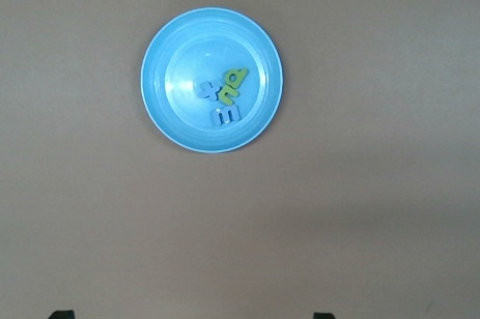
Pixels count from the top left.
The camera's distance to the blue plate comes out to 577 mm.
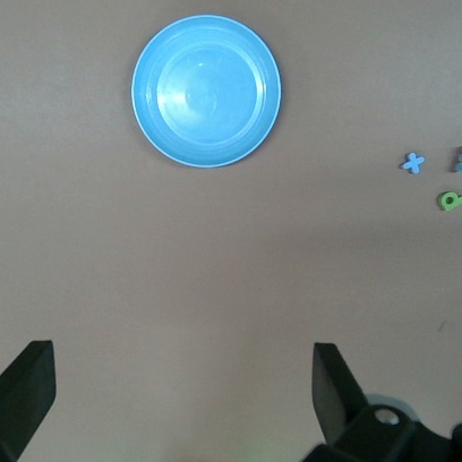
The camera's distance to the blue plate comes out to 602 mm.
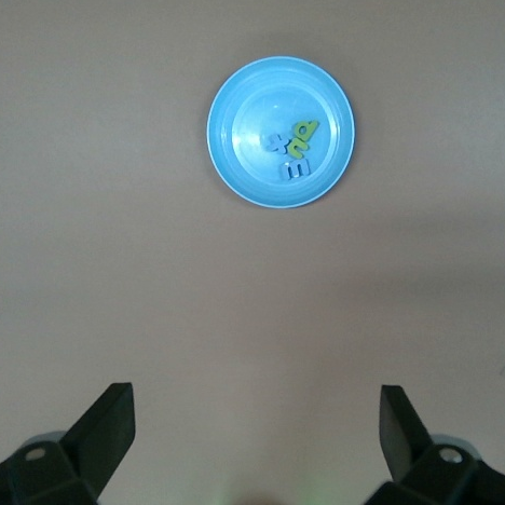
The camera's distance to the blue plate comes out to 578 mm.
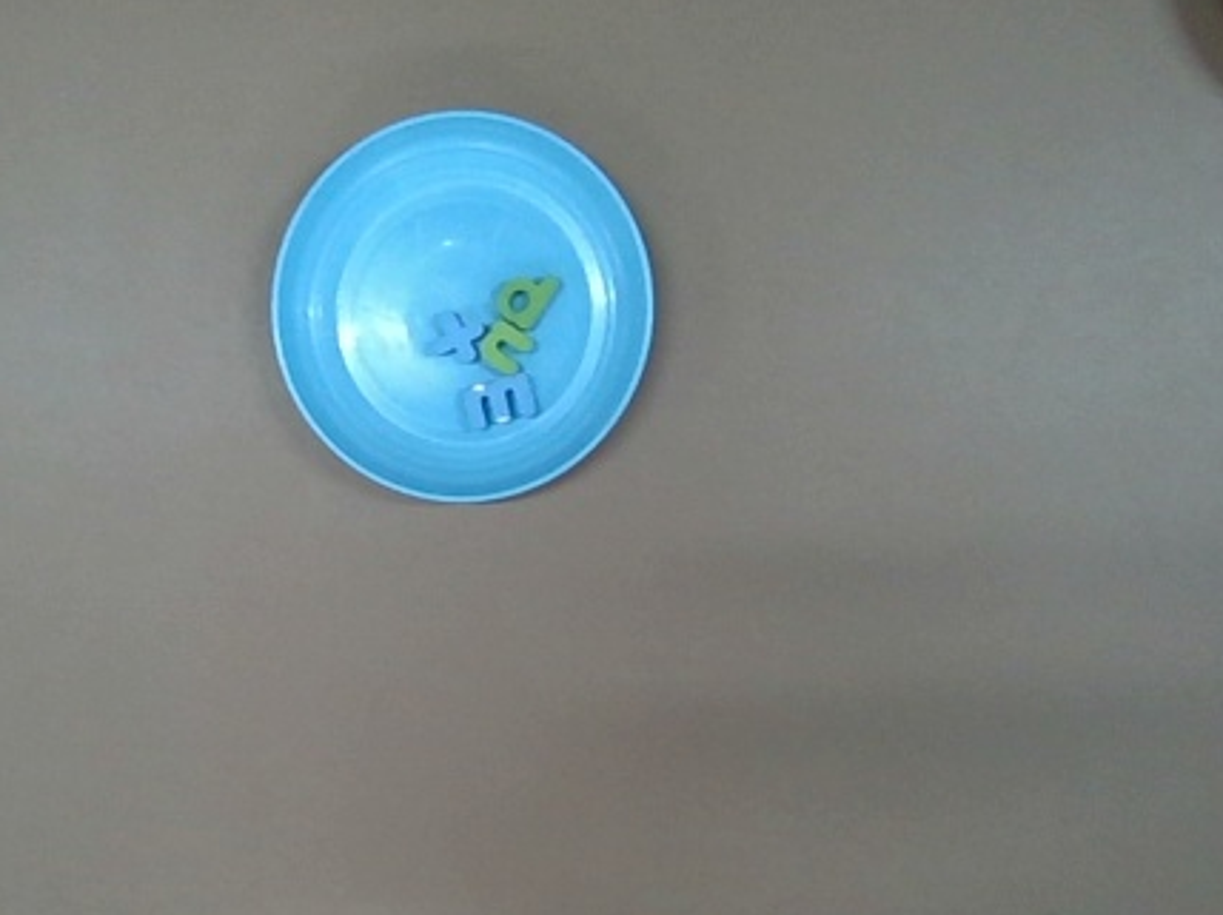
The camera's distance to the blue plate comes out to 591 mm.
